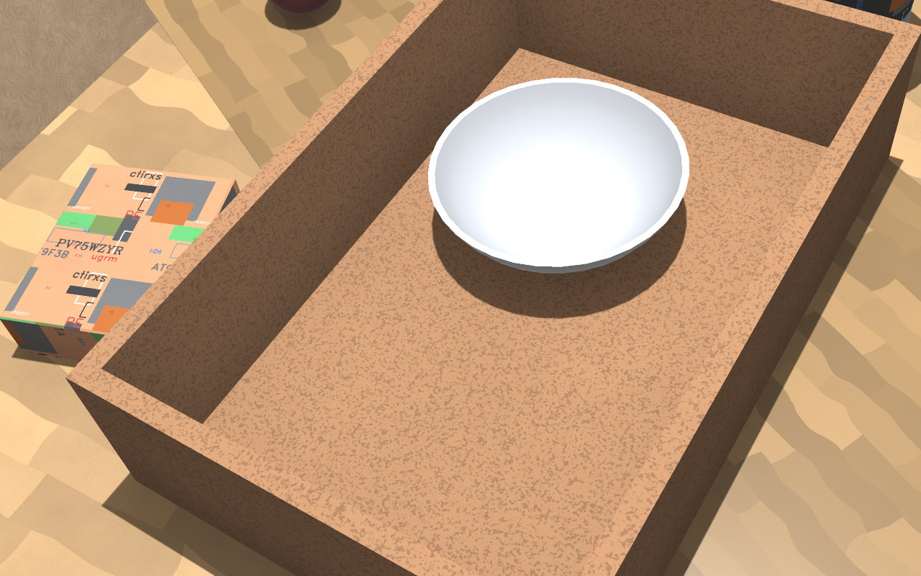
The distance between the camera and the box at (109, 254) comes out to 497 mm.
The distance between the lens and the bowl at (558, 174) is 524 mm.
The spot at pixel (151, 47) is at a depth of 626 mm.
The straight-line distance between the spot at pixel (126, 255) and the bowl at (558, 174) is 198 mm.
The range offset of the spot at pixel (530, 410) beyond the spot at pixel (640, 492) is 106 mm.
